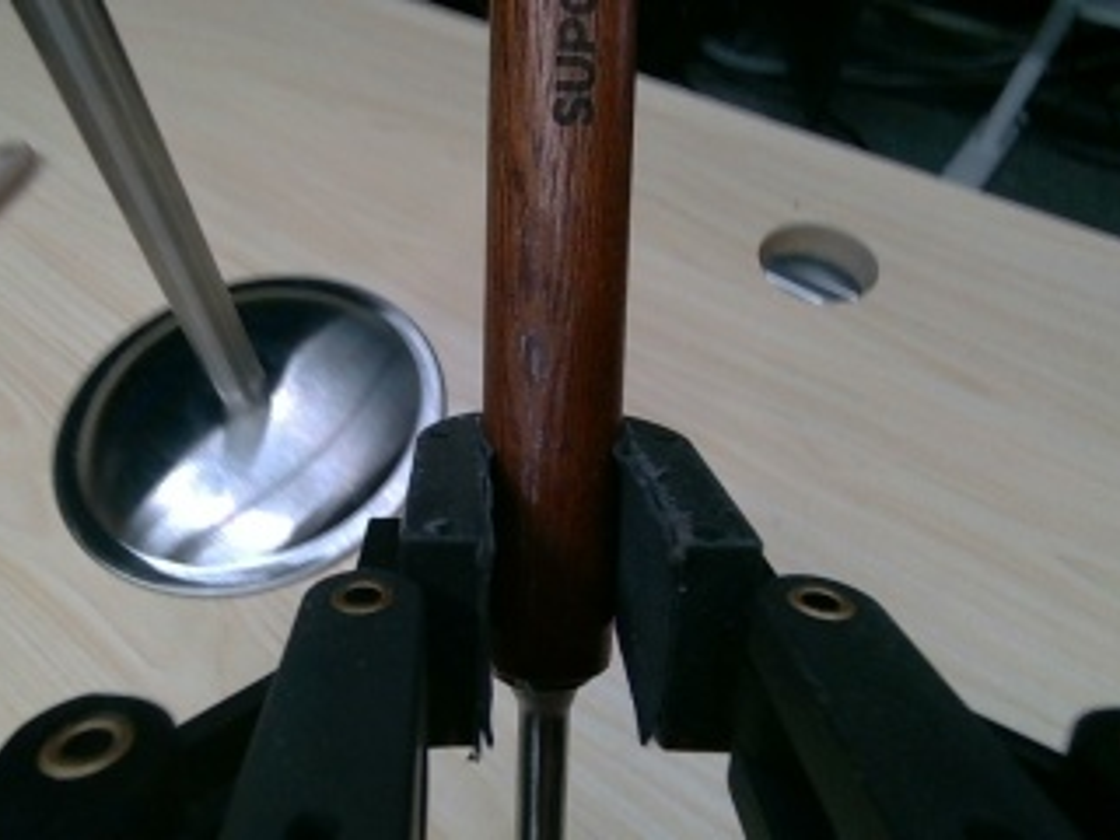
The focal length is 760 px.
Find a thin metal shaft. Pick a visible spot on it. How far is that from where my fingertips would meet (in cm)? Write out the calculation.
Where the fingertips would meet: at (531, 464), depth ≈ 11.2 cm
Thin metal shaft: at (180, 257), depth ≈ 22.1 cm
Forward = object depth - fingertip depth = 22.1 - 11.2 = 10.9 cm
Right of the fingertips ≈ -9.4 cm
Down from the fingertips ≈ -5.4 cm
Total distance = √(forward² + right² + down²) = √(10.9² + (-9.4)² + (-5.4)²) = 15.4 cm
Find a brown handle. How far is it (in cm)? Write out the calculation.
Pixel: (561, 40)
Opposite edges: (488, 341), (621, 343)
Size in pixels = √((621 - 488)² + (343 - 341)²) = 133 px
Actual size ≈ 1.5 cm
Depth = focal length · actual size / size in pixels = 760 · 1.5 / 133 = 8.6 cm
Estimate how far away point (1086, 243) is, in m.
0.32
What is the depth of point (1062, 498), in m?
0.25
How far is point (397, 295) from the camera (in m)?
0.33
